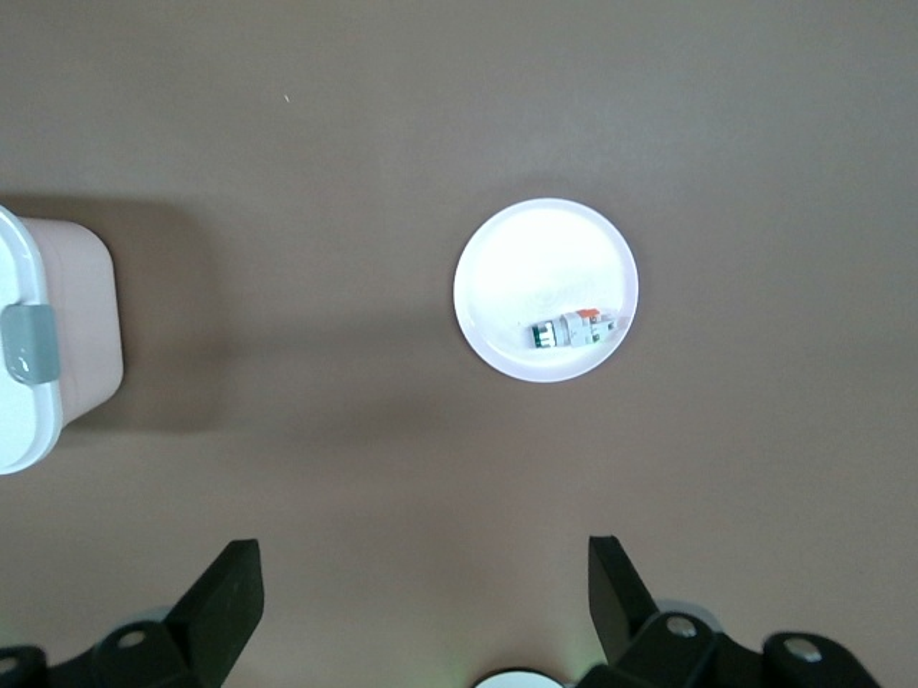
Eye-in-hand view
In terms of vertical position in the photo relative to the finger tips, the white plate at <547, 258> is further up.
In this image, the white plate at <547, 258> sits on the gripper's right.
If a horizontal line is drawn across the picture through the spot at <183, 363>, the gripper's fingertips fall below it.
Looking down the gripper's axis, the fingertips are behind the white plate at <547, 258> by 413 millimetres.
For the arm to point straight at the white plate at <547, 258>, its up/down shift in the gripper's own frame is 101 millimetres up.
